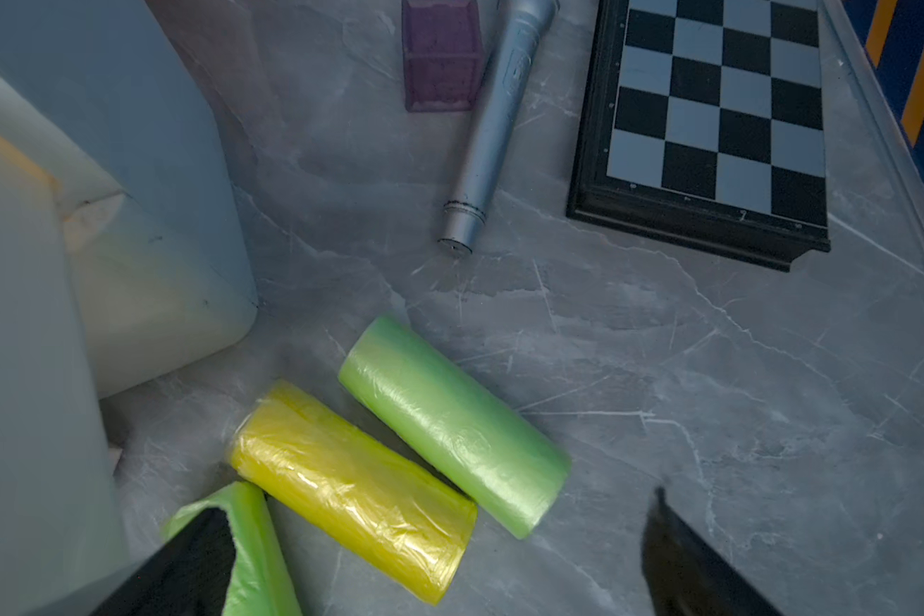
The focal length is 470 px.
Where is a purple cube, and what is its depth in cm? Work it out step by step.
Position in the image: (440, 51)
Opposite edges: (403, 55), (483, 51)
Span in the image = √((483 − 403)² + (55 − 51)²) = 80 px
Actual span ≈ 5.6 cm
Distance from the camera = focal length × actual span ÷ span in the image = 470 × 5.6 ÷ 80 = 32.9 cm
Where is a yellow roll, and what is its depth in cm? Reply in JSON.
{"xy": [356, 486], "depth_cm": 24.2}
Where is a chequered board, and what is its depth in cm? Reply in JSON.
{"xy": [715, 62], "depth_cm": 34.6}
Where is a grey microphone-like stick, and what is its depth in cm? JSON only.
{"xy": [502, 99], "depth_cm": 33.9}
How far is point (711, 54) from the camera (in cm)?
34.9
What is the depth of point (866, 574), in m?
0.272
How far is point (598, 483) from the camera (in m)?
0.286
